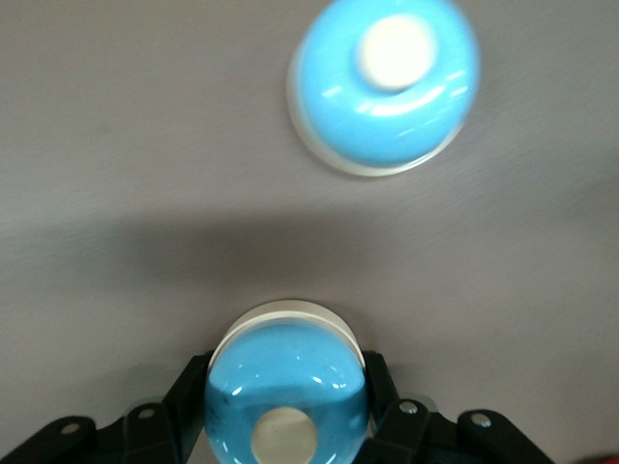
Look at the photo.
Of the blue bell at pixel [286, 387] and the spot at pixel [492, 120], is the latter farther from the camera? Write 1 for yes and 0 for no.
1
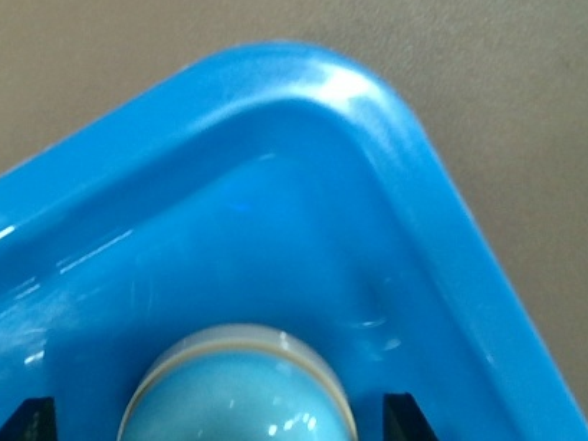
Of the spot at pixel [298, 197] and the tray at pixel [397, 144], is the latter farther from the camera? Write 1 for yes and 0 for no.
0
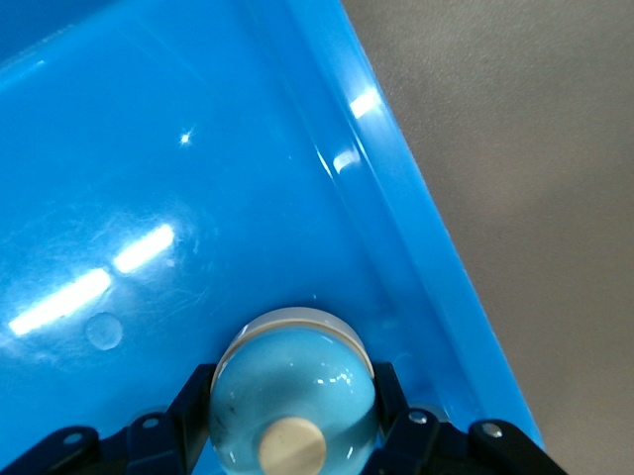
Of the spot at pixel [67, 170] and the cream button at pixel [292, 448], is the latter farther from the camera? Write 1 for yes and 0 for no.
0
